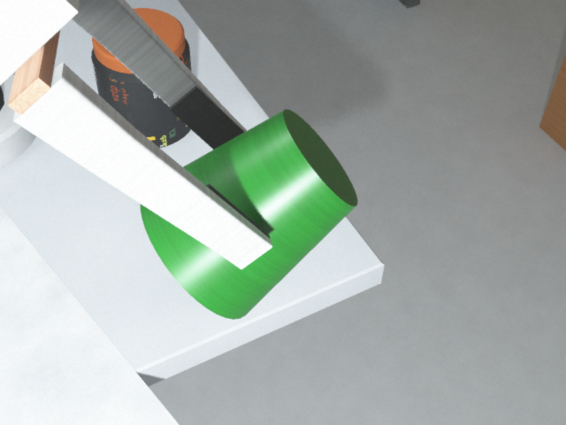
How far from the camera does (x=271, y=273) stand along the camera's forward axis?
36.3 cm

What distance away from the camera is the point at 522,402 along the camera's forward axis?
1.59m

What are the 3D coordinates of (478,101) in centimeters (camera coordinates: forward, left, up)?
(221.7, -55.4, 31.6)

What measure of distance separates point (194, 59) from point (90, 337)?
35.2cm

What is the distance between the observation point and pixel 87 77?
80.9 cm

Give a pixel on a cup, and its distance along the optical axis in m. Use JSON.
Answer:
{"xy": [271, 196], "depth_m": 0.344}

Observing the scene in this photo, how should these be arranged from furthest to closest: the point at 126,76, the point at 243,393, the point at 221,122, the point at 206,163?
1. the point at 243,393
2. the point at 126,76
3. the point at 221,122
4. the point at 206,163

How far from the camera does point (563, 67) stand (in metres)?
1.98

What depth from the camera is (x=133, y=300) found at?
62.5 centimetres

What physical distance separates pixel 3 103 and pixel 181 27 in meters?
0.18

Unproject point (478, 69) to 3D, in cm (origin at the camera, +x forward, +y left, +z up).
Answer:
(231.3, -57.9, 42.4)

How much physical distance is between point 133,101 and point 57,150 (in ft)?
0.34

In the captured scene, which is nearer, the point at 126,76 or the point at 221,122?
the point at 221,122

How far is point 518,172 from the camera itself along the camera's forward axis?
2.03 m

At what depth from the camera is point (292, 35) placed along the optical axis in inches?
94.64

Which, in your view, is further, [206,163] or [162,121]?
[162,121]

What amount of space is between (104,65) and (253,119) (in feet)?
0.53

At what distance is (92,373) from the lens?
1.905ft
